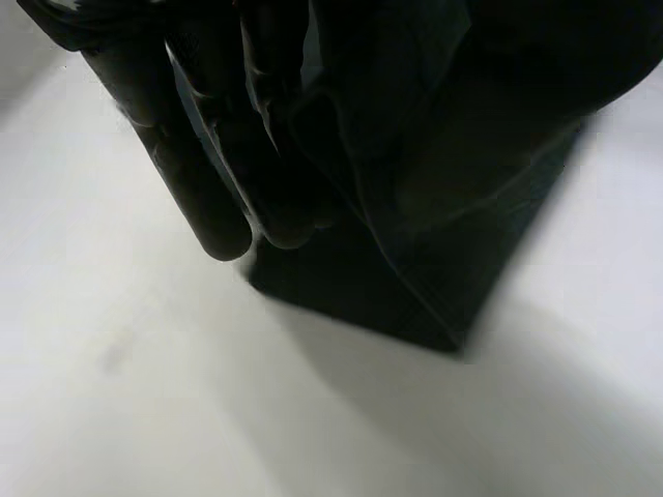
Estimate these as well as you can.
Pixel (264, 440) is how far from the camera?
12.3 inches
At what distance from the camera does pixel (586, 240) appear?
12.5 inches
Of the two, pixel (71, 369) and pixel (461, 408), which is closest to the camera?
pixel (461, 408)
